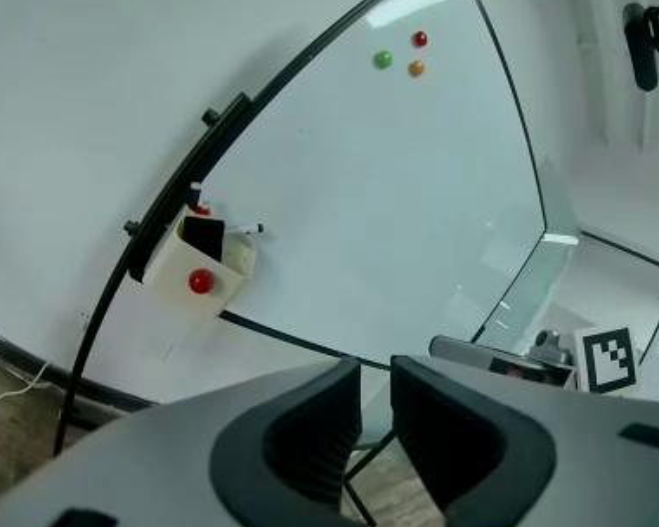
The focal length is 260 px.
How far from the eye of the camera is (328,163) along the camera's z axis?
0.430 metres

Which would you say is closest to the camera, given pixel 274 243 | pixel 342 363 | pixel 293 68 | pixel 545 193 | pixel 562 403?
pixel 562 403

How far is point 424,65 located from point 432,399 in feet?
1.824

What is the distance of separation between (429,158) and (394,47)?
0.238 meters

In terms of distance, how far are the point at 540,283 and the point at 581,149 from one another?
1370mm

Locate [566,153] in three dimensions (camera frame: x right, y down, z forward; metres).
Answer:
(1.784, -0.812, 1.400)

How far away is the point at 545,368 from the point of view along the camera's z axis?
0.561 feet

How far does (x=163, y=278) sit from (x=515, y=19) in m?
1.704

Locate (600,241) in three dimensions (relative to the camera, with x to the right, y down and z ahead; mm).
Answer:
(2114, -115, 1417)

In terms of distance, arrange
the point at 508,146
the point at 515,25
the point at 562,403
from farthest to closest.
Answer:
1. the point at 515,25
2. the point at 508,146
3. the point at 562,403

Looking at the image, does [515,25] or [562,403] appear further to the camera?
[515,25]

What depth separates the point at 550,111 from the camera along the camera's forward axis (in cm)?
113.2

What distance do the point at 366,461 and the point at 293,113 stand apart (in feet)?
4.812

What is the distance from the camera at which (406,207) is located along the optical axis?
0.542 m

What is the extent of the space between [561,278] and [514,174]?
151.5 cm

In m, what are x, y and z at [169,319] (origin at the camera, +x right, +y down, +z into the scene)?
(-0.524, 0.190, 0.808)

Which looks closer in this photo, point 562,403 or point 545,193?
point 562,403

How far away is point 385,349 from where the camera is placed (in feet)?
2.444

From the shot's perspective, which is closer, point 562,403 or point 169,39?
point 562,403

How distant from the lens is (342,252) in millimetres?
525

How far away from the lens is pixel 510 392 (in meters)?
0.070

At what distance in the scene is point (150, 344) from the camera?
81.2 cm

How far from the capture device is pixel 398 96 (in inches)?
16.39
